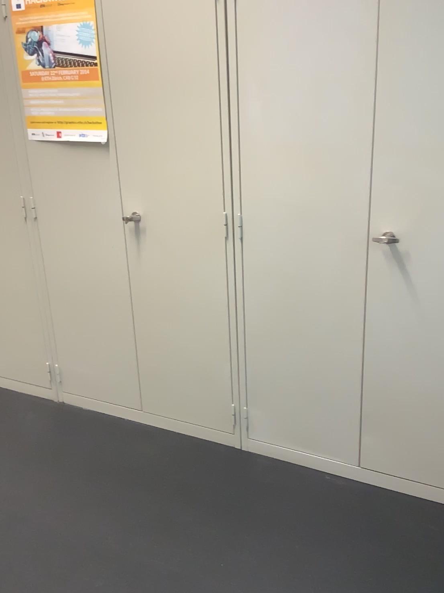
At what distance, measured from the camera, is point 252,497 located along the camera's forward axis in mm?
2367

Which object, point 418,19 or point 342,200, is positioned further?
point 342,200

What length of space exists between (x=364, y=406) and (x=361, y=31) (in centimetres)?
126

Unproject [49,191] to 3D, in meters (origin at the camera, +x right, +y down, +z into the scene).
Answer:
(-0.73, -0.44, 2.73)

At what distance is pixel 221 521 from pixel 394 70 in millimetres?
1577

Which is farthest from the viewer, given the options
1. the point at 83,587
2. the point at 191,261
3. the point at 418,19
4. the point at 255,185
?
the point at 191,261

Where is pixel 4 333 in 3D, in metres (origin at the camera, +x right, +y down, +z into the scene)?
(-1.07, 0.18, 3.17)

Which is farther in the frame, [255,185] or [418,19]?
[255,185]

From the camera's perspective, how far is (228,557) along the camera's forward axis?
207cm

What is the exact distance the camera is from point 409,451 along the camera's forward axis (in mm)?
2305

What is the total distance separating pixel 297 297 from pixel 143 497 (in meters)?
0.93

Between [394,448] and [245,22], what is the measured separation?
1.56 m

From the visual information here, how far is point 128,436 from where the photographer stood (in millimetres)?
2804

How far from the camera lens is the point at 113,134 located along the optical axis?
8.15ft

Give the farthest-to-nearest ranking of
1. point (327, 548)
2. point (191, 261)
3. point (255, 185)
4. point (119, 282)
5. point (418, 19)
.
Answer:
1. point (119, 282)
2. point (191, 261)
3. point (255, 185)
4. point (327, 548)
5. point (418, 19)

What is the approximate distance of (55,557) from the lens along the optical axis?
2097 mm

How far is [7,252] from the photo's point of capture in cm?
297

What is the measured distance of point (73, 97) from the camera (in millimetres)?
2511

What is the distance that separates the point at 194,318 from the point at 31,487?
901mm

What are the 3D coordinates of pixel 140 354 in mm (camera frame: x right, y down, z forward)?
(-353, 253, 2786)

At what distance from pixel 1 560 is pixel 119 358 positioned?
0.99 meters

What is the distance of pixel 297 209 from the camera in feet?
7.27

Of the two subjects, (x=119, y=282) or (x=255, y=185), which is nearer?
(x=255, y=185)
